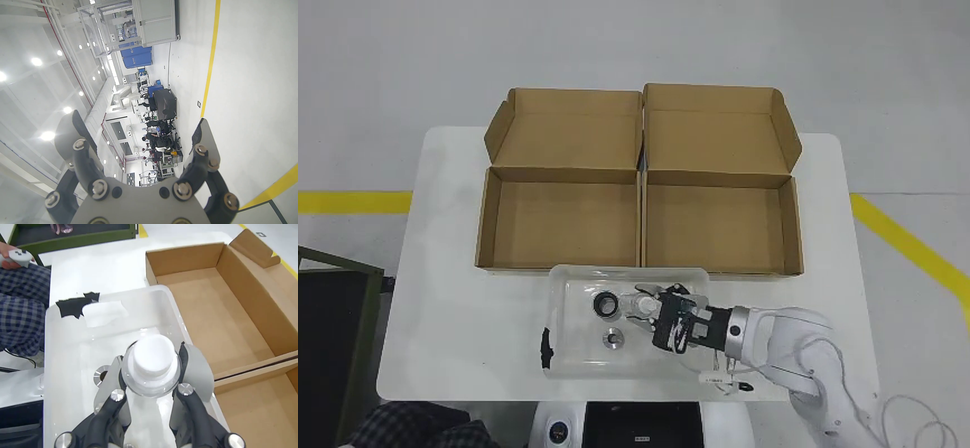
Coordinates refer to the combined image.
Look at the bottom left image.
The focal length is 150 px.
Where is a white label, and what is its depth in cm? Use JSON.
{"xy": [104, 314], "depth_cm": 26.3}
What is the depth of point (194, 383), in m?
0.101
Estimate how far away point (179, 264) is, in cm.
38.6
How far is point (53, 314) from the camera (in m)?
0.226
